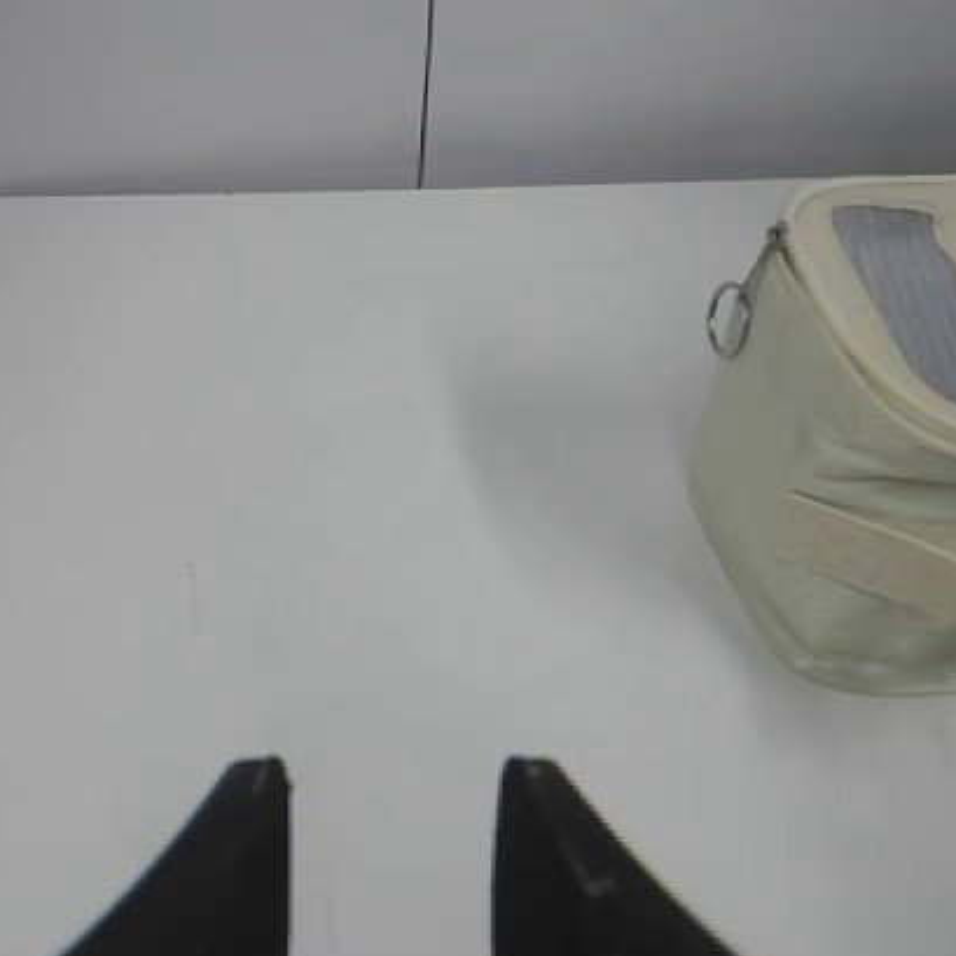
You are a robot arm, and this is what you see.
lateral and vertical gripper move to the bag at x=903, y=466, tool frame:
Right: 18.0 centimetres / down: 4.8 centimetres
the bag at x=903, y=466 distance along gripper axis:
27.9 centimetres
